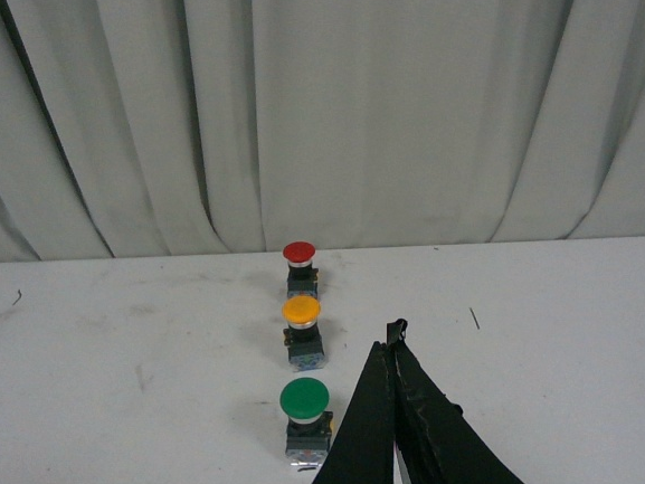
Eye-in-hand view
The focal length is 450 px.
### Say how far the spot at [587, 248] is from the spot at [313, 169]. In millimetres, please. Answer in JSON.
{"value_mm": 426}

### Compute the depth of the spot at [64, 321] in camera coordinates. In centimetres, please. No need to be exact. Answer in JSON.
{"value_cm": 56}

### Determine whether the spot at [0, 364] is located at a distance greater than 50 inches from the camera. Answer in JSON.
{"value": false}

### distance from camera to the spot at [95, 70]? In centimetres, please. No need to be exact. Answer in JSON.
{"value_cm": 51}

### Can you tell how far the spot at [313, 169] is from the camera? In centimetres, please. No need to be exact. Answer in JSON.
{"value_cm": 58}

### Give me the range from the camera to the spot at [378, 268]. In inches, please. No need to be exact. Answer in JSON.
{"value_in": 25}

